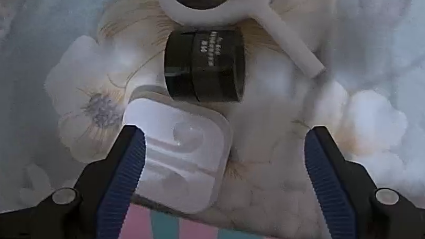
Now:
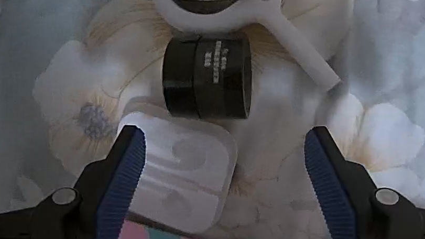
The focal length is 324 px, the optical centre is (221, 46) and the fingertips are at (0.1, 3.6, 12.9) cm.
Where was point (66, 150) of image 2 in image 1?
[75, 138]
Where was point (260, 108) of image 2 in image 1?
[253, 94]
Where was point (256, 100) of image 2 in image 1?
[248, 85]
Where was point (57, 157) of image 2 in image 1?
[66, 145]
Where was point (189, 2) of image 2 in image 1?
out of view
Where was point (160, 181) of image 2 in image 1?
[160, 163]
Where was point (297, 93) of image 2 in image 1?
[288, 82]
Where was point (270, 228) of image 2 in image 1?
[263, 210]
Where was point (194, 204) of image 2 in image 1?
[191, 185]
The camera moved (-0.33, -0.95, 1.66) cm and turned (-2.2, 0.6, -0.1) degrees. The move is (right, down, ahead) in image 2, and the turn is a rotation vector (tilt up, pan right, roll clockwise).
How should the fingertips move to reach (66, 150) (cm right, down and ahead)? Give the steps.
Match in image 1: (75, 138)
Lens distortion: too large to triangulate
Depth by eye ≈ 15.6 cm
Right of the camera ≈ -8.5 cm
Down from the camera ≈ 5.7 cm
From the fingertips = (right, down, depth) - fingertips = (-8.5, 5.7, 15.6) - (0.1, 3.6, 12.9) = (-8.6, 2.1, 2.7) cm
Between the fingers? no
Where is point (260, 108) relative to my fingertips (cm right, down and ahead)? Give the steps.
Match in image 1: (253, 94)
Lens distortion: small
Without the rotation = (253, 94) rotated by (2.2, -0.6, 0.1) degrees = (249, 81)
Shift in y = 81 - 108 = -27 px
Pixels from centre = 81 - 46 = 35 px
Depth = (focal length · move down - pixels from centre · move ahead) / shift = (324 · (-0.95) - 35 · 1.66) / (-27) = (-307.8 - 58.1) / (-27) = -365.9 / (-27) = 13.6 cm
Right of the camera = (x - centre x) · depth / focal length = (260 - 221) · 13.6 / 324 = 1.6 cm
Down from the camera = (y - centre y) · depth / focal length = (108 - 46) · 13.6 / 324 = 2.6 cm
From the fingertips = (right, down, depth) - fingertips = (1.6, 2.6, 13.6) - (0.1, 3.6, 12.9) = (1.5, -1.0, 0.7) cm
Between the fingers? maybe
